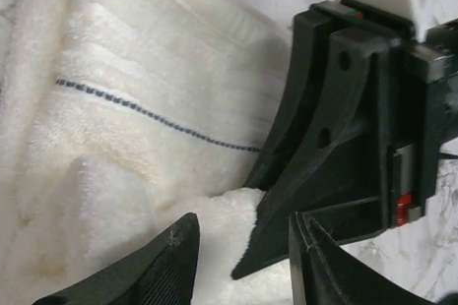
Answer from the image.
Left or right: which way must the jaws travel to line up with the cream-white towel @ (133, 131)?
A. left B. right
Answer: A. left
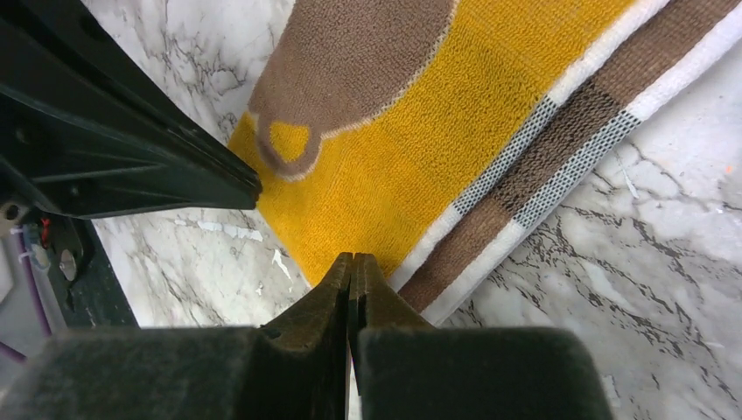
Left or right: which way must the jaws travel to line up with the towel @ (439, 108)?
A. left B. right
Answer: B. right
